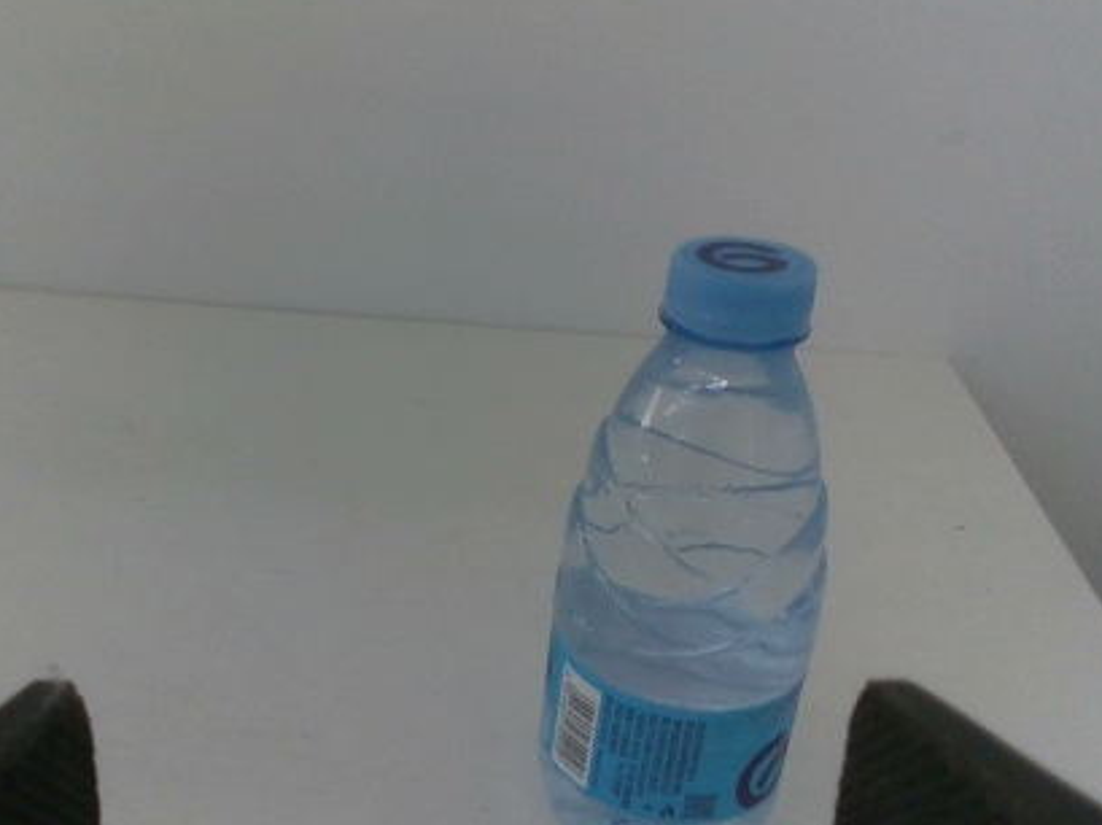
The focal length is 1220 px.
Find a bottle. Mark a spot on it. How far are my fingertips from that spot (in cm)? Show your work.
Where the fingertips would meet: at (471, 771), depth ~ 11.9 cm
Bottle: at (688, 586), depth ~ 26.9 cm
Forward = object depth - fingertip depth = 26.9 - 11.9 = 15.0 cm
Right of the fingertips ~ 5.6 cm
Down from the fingertips ~ -0.1 cm
Total distance = sqrt(forward**2 + right**2 + down**2) = sqrt(15.0**2 + 5.6**2 + (-0.1)**2) = 16.0 cm
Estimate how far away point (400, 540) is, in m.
0.45
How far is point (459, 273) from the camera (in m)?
0.62
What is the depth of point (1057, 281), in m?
0.59
